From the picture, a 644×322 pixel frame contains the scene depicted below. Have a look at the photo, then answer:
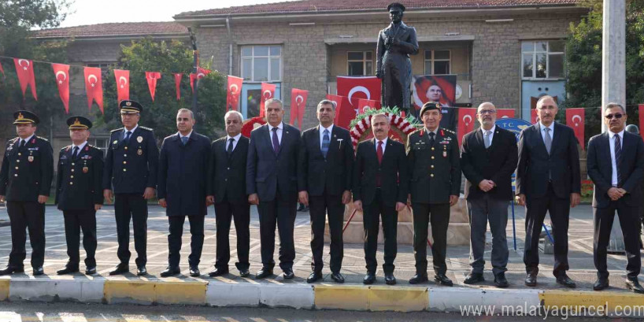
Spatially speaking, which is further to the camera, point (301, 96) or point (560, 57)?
point (560, 57)

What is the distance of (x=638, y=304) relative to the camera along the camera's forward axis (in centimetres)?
516

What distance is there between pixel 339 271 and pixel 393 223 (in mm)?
826

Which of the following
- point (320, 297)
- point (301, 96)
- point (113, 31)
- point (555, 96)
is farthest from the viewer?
point (113, 31)

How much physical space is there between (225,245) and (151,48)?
2031 centimetres

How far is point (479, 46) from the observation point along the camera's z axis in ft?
89.4

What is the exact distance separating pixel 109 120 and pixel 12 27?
8197 millimetres

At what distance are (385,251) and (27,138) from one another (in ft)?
15.2

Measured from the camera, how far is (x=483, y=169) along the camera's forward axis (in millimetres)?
6061

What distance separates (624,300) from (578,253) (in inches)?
136

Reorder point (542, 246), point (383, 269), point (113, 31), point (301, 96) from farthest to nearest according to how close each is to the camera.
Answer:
point (113, 31), point (301, 96), point (542, 246), point (383, 269)

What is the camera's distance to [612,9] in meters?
8.22

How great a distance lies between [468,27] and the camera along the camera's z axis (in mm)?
27343

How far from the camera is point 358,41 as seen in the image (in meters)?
28.0

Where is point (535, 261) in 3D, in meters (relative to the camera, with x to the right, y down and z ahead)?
(2.32, 1.09, 5.90)

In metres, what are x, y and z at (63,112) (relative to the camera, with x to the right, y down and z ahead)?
(-14.54, -2.70, 30.64)

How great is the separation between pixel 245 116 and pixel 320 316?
23.5 metres

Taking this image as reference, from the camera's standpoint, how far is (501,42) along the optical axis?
27.1 meters

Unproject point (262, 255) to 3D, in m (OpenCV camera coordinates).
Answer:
(-0.69, 1.10, 6.36)

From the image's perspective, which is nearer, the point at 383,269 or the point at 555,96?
the point at 383,269

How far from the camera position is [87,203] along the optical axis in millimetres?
6551

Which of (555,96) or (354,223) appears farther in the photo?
(555,96)

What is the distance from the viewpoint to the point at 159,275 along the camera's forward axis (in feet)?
20.9
